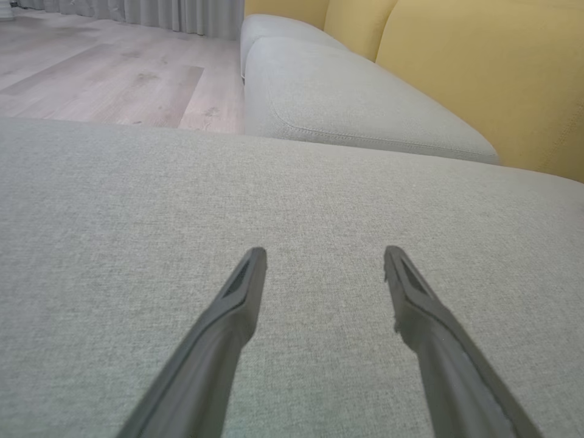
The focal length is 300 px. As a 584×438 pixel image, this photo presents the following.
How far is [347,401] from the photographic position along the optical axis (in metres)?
0.133

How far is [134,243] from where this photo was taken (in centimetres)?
19.1

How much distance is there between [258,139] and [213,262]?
0.703ft

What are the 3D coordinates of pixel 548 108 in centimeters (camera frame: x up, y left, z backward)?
(24.3, -55.5, -58.5)

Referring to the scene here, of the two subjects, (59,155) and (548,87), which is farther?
(548,87)

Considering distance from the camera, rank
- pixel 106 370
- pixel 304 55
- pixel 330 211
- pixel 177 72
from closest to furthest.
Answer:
pixel 106 370
pixel 330 211
pixel 304 55
pixel 177 72

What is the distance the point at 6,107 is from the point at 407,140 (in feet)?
4.764

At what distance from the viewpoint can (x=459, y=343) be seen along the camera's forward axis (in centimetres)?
6.3

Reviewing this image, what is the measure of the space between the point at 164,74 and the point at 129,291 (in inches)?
78.18

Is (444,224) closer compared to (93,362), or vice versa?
(93,362)

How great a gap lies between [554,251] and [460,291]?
0.142 meters

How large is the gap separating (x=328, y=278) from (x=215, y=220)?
0.297ft

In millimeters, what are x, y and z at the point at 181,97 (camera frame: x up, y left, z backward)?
(606, 544, -1554)

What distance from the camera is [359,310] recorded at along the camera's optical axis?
0.559ft

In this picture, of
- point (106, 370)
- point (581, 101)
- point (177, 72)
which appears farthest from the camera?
point (177, 72)

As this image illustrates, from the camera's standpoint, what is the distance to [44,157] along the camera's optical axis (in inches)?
10.33

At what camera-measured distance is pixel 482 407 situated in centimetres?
4.9

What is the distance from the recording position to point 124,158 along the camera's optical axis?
0.276m

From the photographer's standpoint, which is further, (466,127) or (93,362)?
(466,127)

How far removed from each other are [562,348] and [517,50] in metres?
0.799

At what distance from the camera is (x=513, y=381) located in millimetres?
147

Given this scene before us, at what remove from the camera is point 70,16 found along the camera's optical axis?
284.8 centimetres

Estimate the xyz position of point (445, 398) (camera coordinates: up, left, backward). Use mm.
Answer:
(-38, -32, -57)
